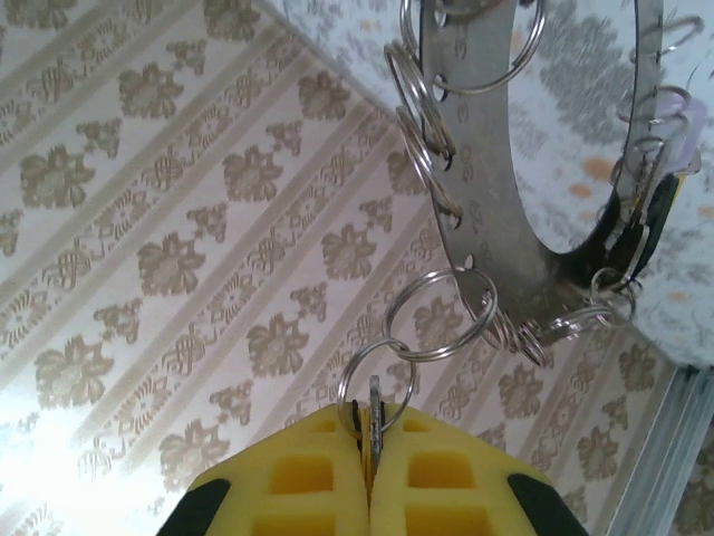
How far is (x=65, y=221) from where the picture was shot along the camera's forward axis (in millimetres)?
436

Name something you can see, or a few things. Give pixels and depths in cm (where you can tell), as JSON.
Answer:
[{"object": "keyring", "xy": [451, 351]}, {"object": "key", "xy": [376, 417], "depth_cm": 8.1}]

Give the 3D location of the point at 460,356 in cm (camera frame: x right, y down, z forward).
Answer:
(12.3, 10.9, 53.7)

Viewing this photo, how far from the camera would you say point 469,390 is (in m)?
0.53

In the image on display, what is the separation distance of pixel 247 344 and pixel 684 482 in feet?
1.88

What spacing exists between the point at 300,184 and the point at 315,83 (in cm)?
13.2

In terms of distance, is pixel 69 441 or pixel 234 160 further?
pixel 234 160

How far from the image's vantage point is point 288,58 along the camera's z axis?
528mm

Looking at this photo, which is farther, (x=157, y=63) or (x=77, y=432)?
(x=157, y=63)

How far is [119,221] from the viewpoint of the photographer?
17.71 inches

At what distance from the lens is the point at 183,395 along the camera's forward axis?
445 millimetres

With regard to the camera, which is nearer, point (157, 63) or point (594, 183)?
point (594, 183)

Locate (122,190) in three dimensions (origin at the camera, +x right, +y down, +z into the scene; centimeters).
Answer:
(-25.1, -8.2, 45.5)

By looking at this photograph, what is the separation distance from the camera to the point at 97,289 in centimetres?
43.6

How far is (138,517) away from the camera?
41.7cm

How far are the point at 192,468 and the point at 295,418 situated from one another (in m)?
0.11

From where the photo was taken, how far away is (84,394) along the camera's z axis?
420 millimetres

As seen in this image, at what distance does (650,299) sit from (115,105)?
64.2 cm
